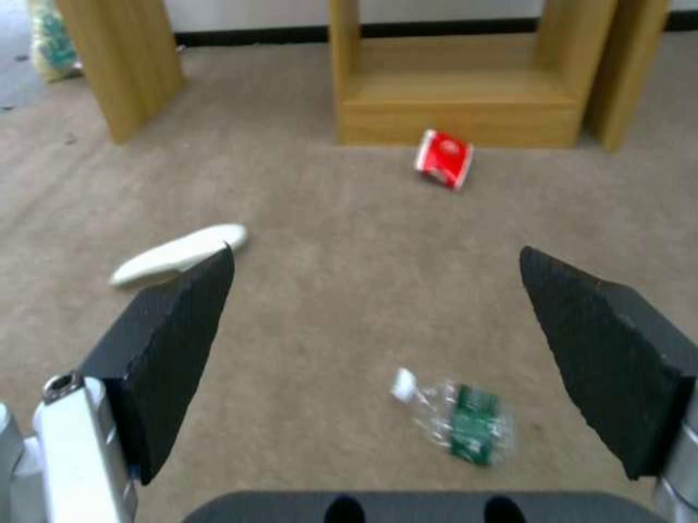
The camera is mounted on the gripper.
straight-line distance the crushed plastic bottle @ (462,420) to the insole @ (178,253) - 21.9 inches.
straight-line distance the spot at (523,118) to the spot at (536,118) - 1.1 inches.
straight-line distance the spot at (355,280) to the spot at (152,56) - 39.1 inches.
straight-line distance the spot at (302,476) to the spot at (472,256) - 16.7 inches.
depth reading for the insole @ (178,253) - 26.9 inches.
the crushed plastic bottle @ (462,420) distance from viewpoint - 18.4 inches.
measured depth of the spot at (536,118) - 32.6 inches.
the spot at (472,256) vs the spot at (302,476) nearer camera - The spot at (302,476).
